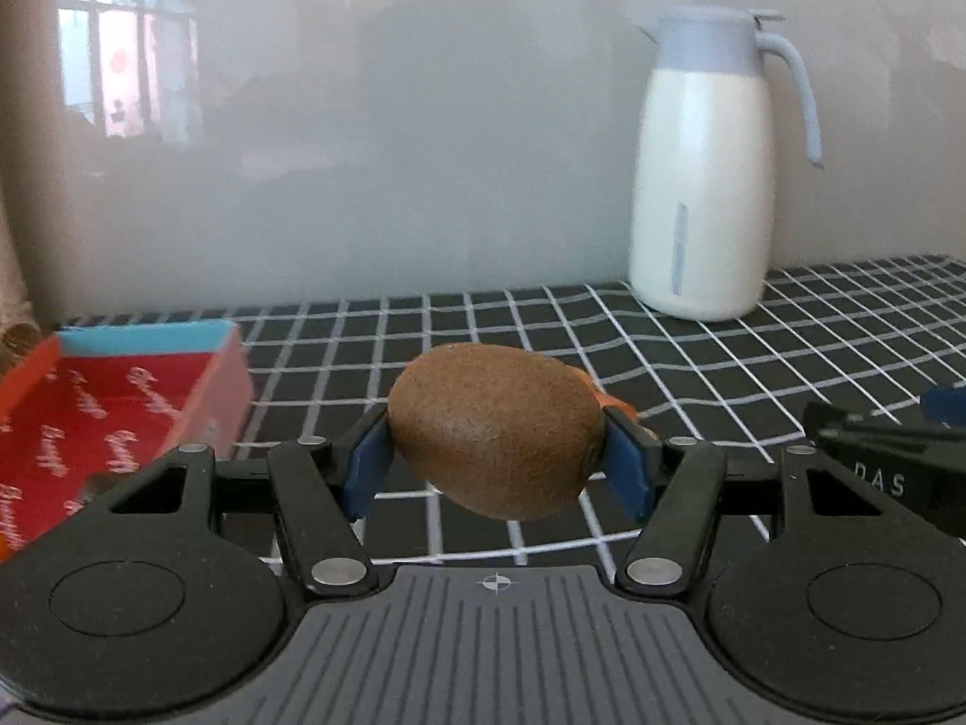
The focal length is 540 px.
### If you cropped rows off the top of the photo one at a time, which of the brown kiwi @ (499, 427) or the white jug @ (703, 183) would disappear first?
The white jug.

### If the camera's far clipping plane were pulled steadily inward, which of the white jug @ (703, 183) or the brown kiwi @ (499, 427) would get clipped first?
The white jug.

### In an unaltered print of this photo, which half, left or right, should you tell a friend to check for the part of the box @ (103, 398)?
Left.

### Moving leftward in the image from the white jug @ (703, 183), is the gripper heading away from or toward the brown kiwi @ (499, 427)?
Toward.

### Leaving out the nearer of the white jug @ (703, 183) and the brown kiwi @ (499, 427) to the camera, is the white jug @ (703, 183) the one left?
Yes.

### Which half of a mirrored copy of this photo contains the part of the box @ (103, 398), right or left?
Right.

